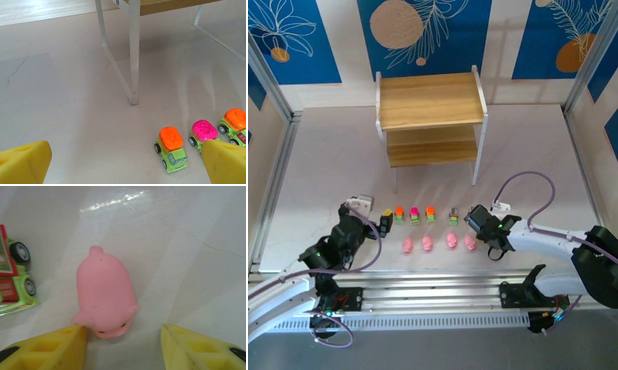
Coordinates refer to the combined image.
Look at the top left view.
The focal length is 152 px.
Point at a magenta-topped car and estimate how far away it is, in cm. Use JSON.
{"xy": [203, 132], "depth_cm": 19.6}
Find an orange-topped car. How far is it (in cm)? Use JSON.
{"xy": [171, 147], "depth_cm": 18.5}
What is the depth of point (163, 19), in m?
0.483
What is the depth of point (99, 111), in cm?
26.2
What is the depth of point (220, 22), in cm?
45.9
